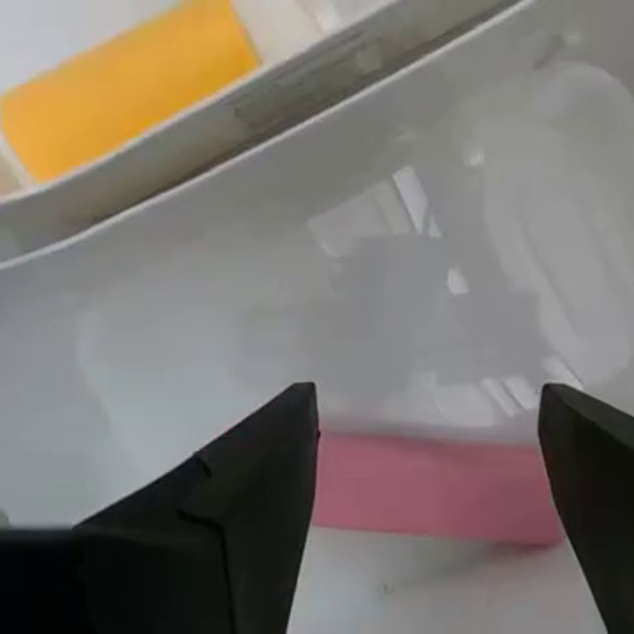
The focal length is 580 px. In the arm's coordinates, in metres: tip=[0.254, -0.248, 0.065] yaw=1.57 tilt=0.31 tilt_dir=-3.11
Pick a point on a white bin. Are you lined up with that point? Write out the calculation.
White bin: pixel (386, 300)
Spot straight below the gripper: (404, 369)
Error right in the image ≈ -0.005 m
Error up in the image ≈ 0.021 m
Image right, in the arm's axes = (cos(yaw), sin(yaw)) = (cos(1.57), sin(1.57)) = (0.001, 1.000)
Image up, in the arm's axes = (-sin(yaw), cos(yaw)) = (-1.000, 0.001)
Move = error right × image right + error up × image up = -0.005 × (0.001, 1.000) + 0.021 × (-1.000, 0.001) = (-0.021, -0.005) m
New position = tip + move = (0.254, -0.248) + (-0.021, -0.005) = (0.233, -0.253) m
Length of the move = √((-0.021)² + (-0.005)²) = 0.022 m
Lined up (within 0.02 m)? 0.022 ≥ 0.02, so no
